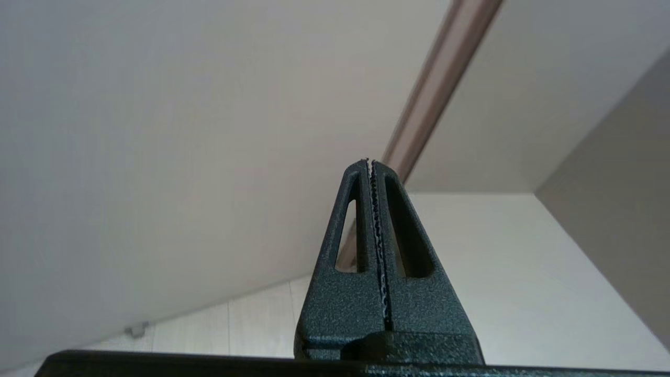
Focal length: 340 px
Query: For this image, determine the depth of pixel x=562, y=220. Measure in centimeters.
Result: 89.9 centimeters
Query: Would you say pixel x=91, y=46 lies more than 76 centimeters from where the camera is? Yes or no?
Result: no
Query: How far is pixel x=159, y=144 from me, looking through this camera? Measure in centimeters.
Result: 50.7 centimeters
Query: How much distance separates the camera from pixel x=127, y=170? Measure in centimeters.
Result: 51.8 centimeters
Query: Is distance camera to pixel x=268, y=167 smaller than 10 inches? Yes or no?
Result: no
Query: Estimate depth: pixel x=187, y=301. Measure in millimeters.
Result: 869 millimeters
